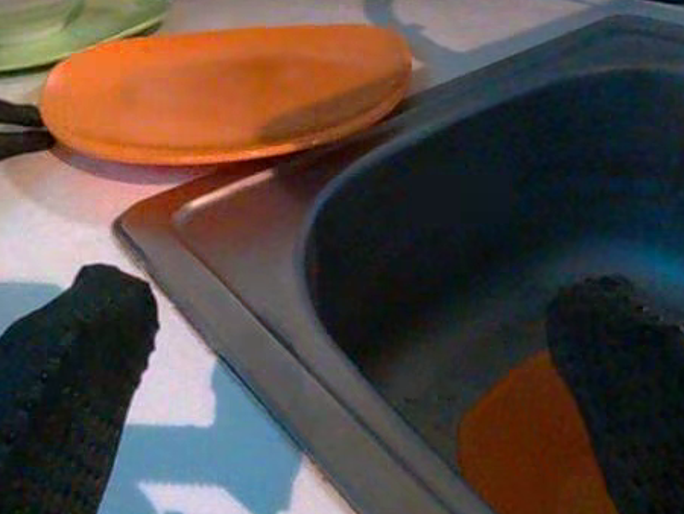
From the lens, the surface at (52,111) is about thirty-five centimetres away.
The camera is separated from the surface at (602,403) by nine centimetres.
Looking through the camera, the surface at (280,213) is about twenty-nine centimetres away.
